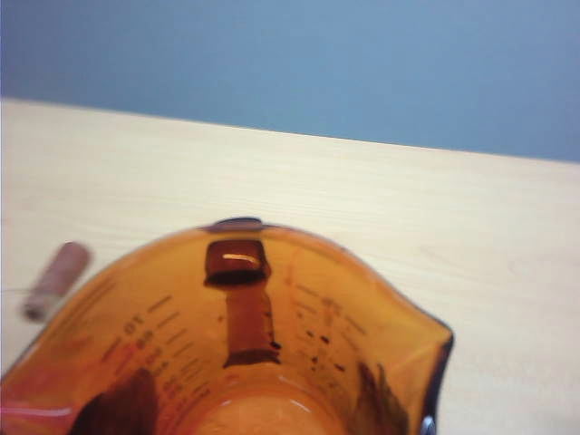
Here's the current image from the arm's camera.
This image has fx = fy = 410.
* **depth to the spot at column 393, row 23 (millimeters):** 401
* **estimated depth of the spot at column 60, row 185 (millimeters):** 367
* **distance camera to the spot at column 543, row 164 (millimeters):** 433
* **depth of the spot at column 166, row 131 (millimeters):** 474
* **the spot at column 237, row 159-the spot at column 38, row 32 closer to camera:** spot at column 237, row 159
* **the spot at column 22, row 137 camera depth (millimeters):** 447
